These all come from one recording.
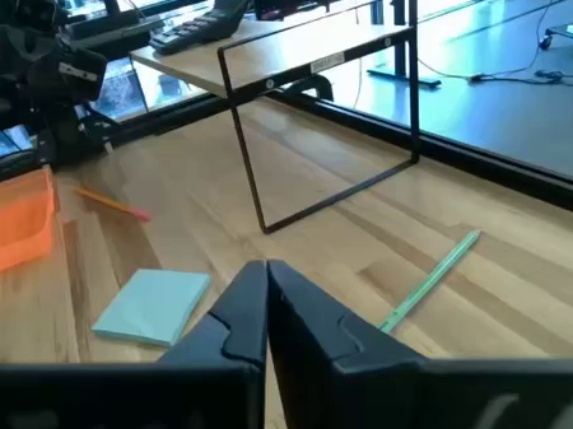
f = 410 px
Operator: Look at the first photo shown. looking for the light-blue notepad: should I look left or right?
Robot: left
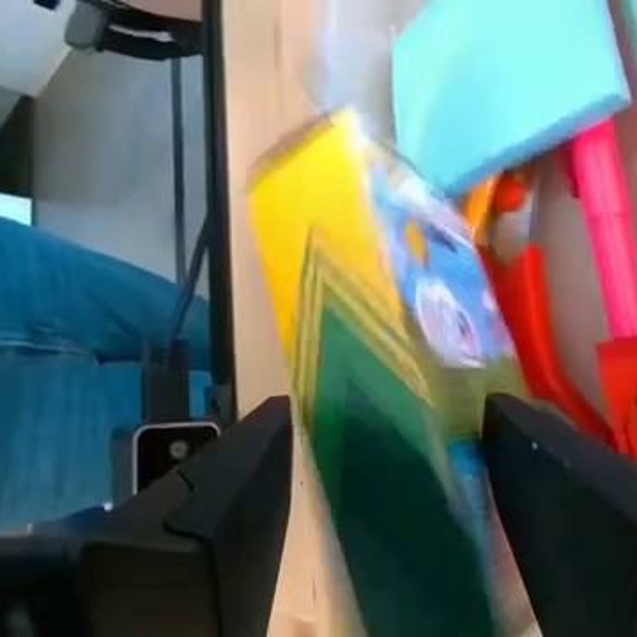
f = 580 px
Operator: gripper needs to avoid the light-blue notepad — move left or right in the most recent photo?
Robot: left
